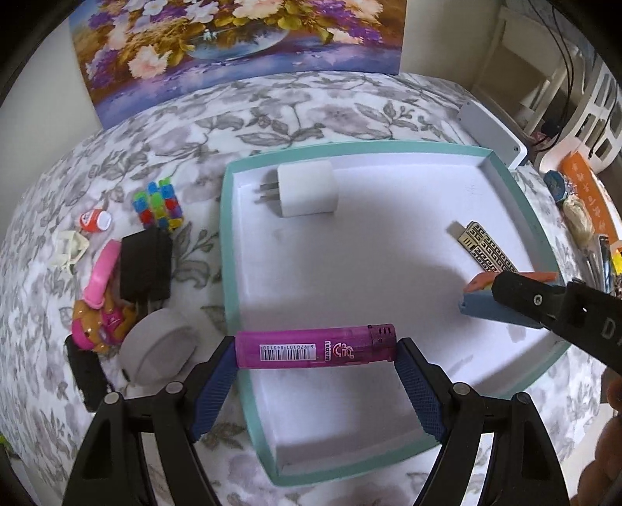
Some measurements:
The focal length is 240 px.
### Is pixel <329, 422> more distant from the camera than 30 centimetres? (yes/no)
no

### distance pixel <434, 416> and pixel <251, 129>
Use centimetres.
Best guess: 29.3 centimetres.

### Which is nearer to us in this shot, pixel <340, 397> or pixel <192, 394>?
Pixel <192, 394> is nearer the lens.

### Which one is closer to the lens, pixel <487, 155> or pixel <350, 456>, in this image?
It's pixel <350, 456>.

### Distance, pixel <350, 456> to pixel <340, 397>? Use centimetres.
About 4.3 centimetres.

### Check whether pixel <251, 129> lies at a greater depth than pixel <434, 416>. (yes/no)
yes

